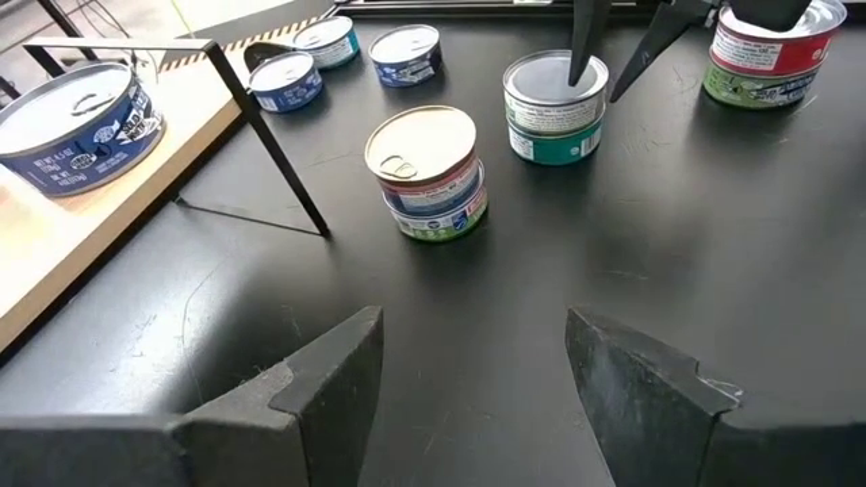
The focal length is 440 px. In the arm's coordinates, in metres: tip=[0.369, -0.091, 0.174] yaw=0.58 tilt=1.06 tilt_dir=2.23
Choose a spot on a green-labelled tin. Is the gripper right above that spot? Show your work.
Green-labelled tin: pixel (740, 89)
Spot straight below the gripper: below the picture
Offset right in the picture ~ 0.233 m
Offset up in the picture ~ 0.290 m
Picture right, in the arm's axes = (cos(yaw), sin(yaw)) = (cos(0.58), sin(0.58)) = (0.836, 0.548)
Picture up, in the arm's axes = (-sin(yaw), cos(yaw)) = (-0.548, 0.836)
Move = offset right * picture right + offset up * picture up = 0.233 * (0.836, 0.548) + 0.290 * (-0.548, 0.836) = (0.036, 0.370) m
New position = tip + move = (0.369, -0.091) + (0.036, 0.370) = (0.405, 0.279) m
Length of the move = sqrt(0.036**2 + 0.370**2) = 0.372 m
Lined up (within 0.02 m)? 0.372 >= 0.02, so no
